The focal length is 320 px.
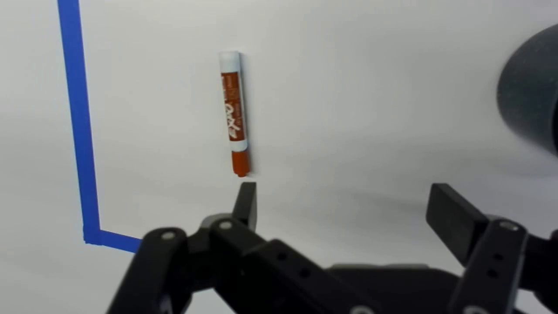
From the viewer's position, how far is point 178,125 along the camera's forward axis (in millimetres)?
335

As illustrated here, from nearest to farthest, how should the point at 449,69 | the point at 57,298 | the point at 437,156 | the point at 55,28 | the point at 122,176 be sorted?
the point at 449,69, the point at 437,156, the point at 55,28, the point at 122,176, the point at 57,298

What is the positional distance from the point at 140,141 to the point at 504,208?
37.3 centimetres

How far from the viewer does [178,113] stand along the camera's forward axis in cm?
33.0

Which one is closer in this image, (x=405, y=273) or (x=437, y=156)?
(x=405, y=273)

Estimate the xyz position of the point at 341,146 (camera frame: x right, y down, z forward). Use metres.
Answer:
(0.059, -0.012, 0.309)

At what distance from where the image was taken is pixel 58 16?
317 mm

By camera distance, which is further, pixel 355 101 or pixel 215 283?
pixel 355 101

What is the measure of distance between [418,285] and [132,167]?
346mm

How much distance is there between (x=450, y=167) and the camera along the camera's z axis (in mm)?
296

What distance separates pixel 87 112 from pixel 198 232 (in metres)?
0.30

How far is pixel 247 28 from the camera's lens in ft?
0.94

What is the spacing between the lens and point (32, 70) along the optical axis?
13.59 inches

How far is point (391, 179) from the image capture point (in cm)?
31.1

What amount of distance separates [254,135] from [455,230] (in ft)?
0.72

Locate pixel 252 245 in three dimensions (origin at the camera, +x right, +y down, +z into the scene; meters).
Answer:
(-0.009, 0.027, 0.101)

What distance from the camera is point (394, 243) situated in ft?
1.10

